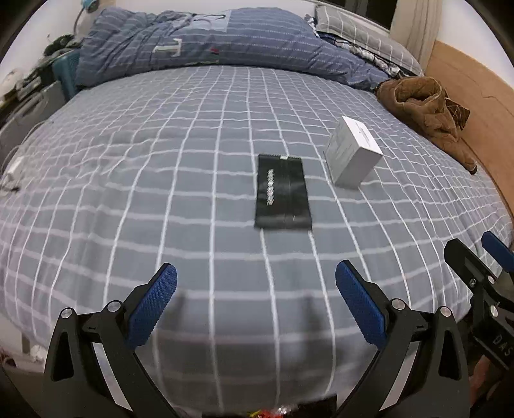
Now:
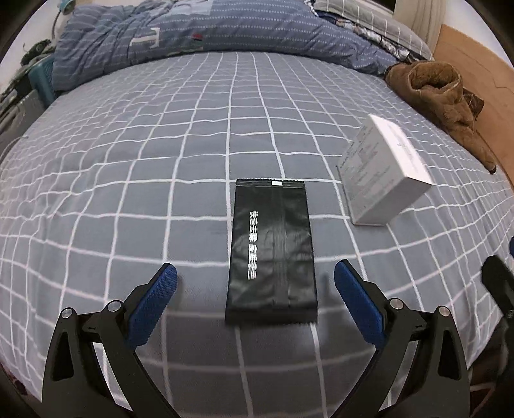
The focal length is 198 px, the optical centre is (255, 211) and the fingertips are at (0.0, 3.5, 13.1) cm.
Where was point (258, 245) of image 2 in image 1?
[274, 187]
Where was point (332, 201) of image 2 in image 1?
[320, 170]
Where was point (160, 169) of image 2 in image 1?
[205, 145]
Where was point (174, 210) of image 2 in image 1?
[218, 168]
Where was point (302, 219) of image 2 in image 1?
[300, 176]
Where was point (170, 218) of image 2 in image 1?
[215, 172]
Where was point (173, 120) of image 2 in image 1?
[208, 117]
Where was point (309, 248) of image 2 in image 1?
[305, 191]
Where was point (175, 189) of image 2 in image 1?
[219, 157]
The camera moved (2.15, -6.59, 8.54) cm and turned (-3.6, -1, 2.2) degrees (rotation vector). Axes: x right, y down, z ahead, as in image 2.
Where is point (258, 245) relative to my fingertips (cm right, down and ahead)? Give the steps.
Same point in image 1: (274, 187)
Lens distortion: small
Corrected for the turn = (274, 187) rotated by (3.6, 1, -2.2) degrees = (277, 173)
Disparity in y = 173 - 245 = -72 px
Pixels from centre = 173 - 211 = -38 px
Depth = (focal length * move down - pixels from centre * move ahead) / disparity = (198 * (-6.59) - (-38) * 8.54) / (-72) = (-1304.82 - (-324.52)) / (-72) = -980.3 / (-72) = 13.6 cm
Right of the camera = (x - centre x) * depth / focal length = (258 - 255) * 13.6 / 198 = 0.2 cm
Down from the camera = (y - centre y) * depth / focal length = (245 - 211) * 13.6 / 198 = 2.3 cm
Offset = (right, down, depth) - fingertips = (0.2, 2.3, 13.6) - (0.0, 3.5, 13.1) = (0.2, -1.2, 0.5) cm
If I closed now, would that point be between the fingertips? maybe
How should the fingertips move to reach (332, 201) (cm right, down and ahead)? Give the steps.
Same point in image 1: (320, 170)
Lens distortion: small
Corrected for the turn = (320, 170) rotated by (3.6, 1, -2.2) degrees = (323, 154)
Disparity in y = 154 - 201 = -47 px
Pixels from centre = 154 - 211 = -57 px
Depth = (focal length * move down - pixels from centre * move ahead) / disparity = (198 * (-6.59) - (-57) * 8.54) / (-47) = (-1304.82 - (-486.78)) / (-47) = -818.04 / (-47) = 17.4 cm
Right of the camera ≈ 7.2 cm
Down from the camera ≈ -0.9 cm
Offset = (right, down, depth) - fingertips = (7.2, -0.9, 17.4) - (0.0, 3.5, 13.1) = (7.2, -4.4, 4.3) cm
If I closed now, would that point be between the fingertips? no
